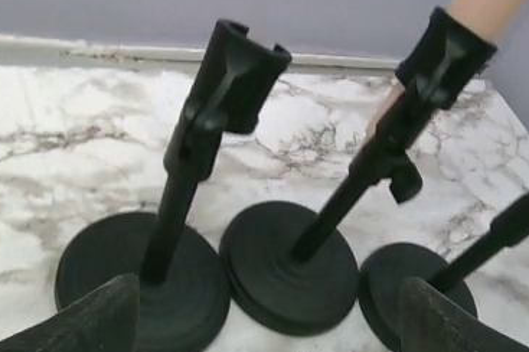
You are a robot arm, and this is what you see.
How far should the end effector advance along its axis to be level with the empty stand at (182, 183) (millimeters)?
111 millimeters
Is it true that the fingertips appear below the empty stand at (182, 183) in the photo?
Yes
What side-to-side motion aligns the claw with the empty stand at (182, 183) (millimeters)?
Left by 48 millimeters
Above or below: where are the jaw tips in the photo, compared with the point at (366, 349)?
Above
